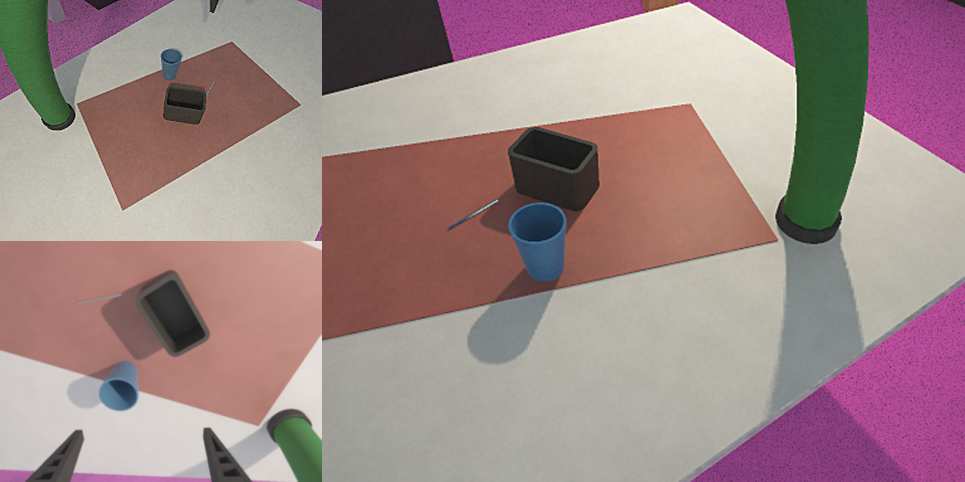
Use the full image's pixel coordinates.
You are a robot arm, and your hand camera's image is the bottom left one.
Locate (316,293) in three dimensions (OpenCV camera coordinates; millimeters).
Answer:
(268, -117, 409)

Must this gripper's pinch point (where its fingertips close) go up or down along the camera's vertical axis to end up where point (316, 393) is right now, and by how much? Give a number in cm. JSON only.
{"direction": "down", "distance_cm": 3.1}

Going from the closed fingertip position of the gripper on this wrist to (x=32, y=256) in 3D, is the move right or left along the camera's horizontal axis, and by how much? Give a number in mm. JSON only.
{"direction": "left", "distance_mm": 201}

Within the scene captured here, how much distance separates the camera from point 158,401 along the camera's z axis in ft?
1.688

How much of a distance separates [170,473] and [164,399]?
0.752 ft

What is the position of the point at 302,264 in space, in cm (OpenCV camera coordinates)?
(23.2, -15.9, 38.9)

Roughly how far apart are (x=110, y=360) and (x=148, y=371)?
7.8cm

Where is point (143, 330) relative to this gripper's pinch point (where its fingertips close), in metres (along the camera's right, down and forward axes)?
(-0.023, -0.094, 0.320)

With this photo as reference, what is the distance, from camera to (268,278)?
39.9cm

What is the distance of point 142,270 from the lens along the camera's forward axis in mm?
396

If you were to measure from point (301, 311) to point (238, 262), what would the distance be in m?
0.148

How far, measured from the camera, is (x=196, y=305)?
42.0 centimetres

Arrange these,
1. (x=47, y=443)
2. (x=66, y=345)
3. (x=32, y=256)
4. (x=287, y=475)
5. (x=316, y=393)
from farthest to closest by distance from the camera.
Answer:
(x=287, y=475) → (x=47, y=443) → (x=316, y=393) → (x=66, y=345) → (x=32, y=256)

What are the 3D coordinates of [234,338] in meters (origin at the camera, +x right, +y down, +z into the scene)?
(0.138, -0.043, 0.447)

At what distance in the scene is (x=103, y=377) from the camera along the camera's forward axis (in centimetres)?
48.8

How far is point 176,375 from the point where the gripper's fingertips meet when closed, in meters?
0.362

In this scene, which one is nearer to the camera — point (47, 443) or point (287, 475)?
point (47, 443)

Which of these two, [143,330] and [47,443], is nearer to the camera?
[143,330]

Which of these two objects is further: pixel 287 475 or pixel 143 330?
pixel 287 475

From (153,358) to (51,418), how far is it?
0.911ft

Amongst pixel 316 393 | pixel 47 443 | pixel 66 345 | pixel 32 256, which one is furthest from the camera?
pixel 47 443

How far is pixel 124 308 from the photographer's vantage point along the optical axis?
42.4 cm

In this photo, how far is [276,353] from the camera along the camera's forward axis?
460 mm

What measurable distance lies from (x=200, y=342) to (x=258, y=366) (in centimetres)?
16.8

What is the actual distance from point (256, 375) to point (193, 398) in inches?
5.38

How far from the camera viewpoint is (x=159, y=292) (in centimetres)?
40.8

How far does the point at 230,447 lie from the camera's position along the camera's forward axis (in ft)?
1.873
